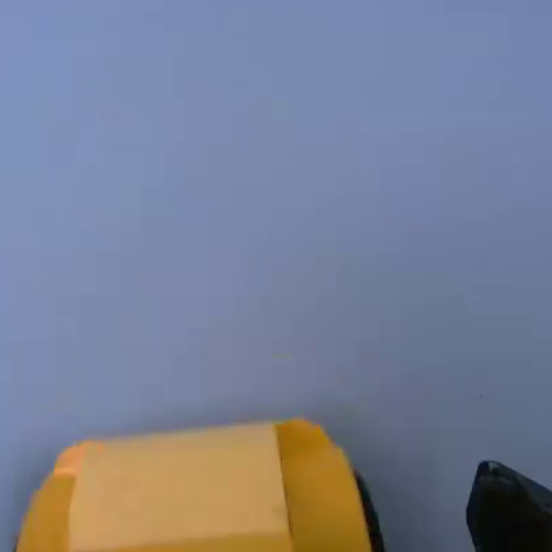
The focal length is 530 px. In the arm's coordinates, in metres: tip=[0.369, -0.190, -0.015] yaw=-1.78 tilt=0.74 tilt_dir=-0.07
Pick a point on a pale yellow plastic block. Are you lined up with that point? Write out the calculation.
Pale yellow plastic block: at (174, 487)
Where the gripper would land if lowered vertically: (211, 495)
Offset right in the picture ≈ -0.005 m
Offset up in the picture ≈ 0.002 m
Picture right, in the arm's axes = (cos(yaw), sin(yaw)) = (cos(-1.78), sin(-1.78)) = (-0.208, -0.978)
Picture up, in the arm's axes = (-sin(yaw), cos(yaw)) = (0.978, -0.208)
Move = offset right × picture right + offset up × picture up = -0.005 × (-0.208, -0.978) + 0.002 × (0.978, -0.208) = (0.003, 0.004) m
New position = tip + move = (0.369, -0.190) + (0.003, 0.004) = (0.372, -0.186) m
Distance to move = √(0.003² + 0.004²) = 0.005 m
Lined up (within 0.02 m)? 0.005 < 0.02, so yes
